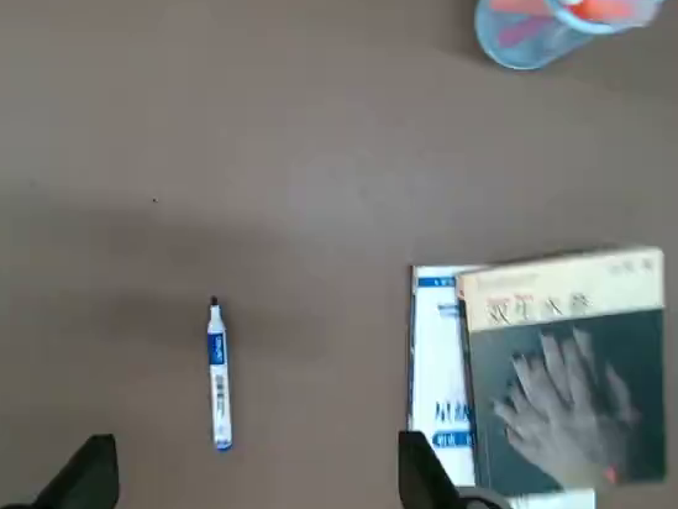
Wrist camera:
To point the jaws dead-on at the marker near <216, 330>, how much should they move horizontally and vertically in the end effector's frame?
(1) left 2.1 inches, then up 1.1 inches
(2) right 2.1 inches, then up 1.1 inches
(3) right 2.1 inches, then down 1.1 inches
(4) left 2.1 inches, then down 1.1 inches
(4) left 2.1 inches, then down 1.1 inches

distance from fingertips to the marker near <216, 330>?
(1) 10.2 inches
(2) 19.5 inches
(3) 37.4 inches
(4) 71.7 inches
(1) 10.2 inches

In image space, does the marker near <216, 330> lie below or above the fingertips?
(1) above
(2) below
(1) above

